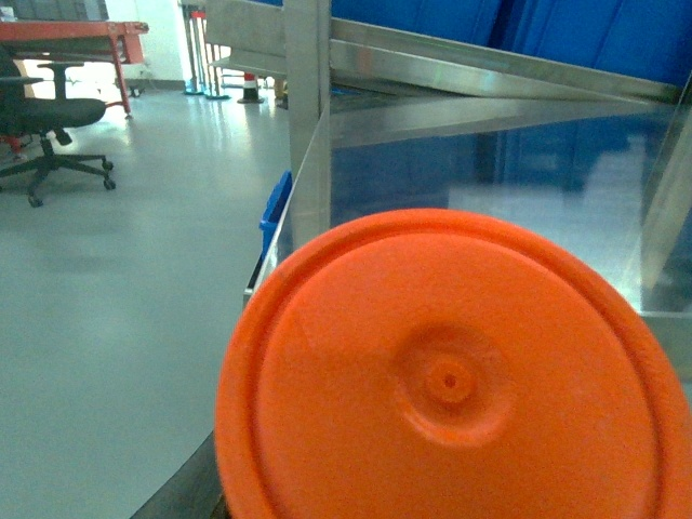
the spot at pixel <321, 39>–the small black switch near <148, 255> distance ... small black switch not visible
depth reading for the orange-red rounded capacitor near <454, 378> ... 2.7 inches
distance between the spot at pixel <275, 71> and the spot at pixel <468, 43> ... 13.6 inches
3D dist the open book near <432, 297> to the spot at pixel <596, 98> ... can't see any open book
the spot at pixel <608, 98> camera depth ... 28.1 inches
